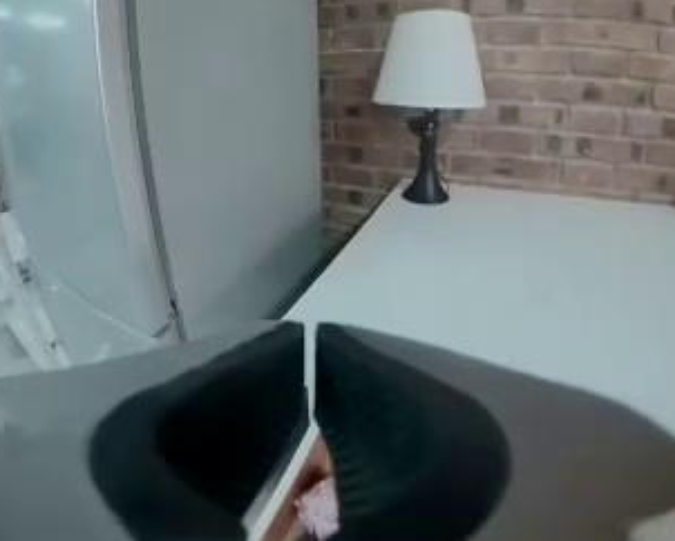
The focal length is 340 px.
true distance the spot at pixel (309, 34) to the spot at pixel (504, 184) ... 0.531 m
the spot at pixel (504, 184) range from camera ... 0.686 m
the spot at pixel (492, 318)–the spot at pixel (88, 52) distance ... 0.505 m
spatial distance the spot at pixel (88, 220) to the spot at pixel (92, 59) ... 0.199 m
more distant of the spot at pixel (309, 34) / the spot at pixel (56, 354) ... The spot at pixel (56, 354)
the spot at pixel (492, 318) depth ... 0.371 m
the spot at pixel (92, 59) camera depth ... 0.228 m
